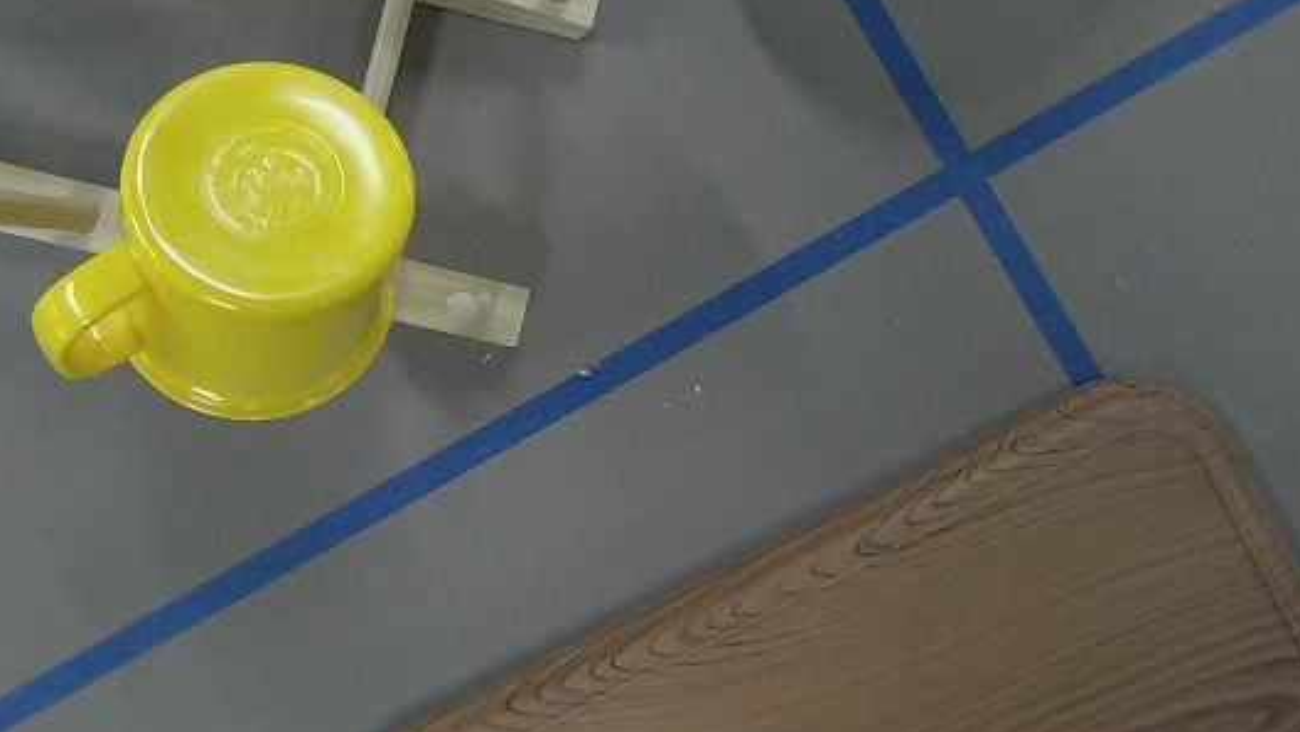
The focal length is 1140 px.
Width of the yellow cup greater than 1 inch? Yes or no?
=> yes
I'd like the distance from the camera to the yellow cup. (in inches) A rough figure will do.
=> It's 10 inches away.
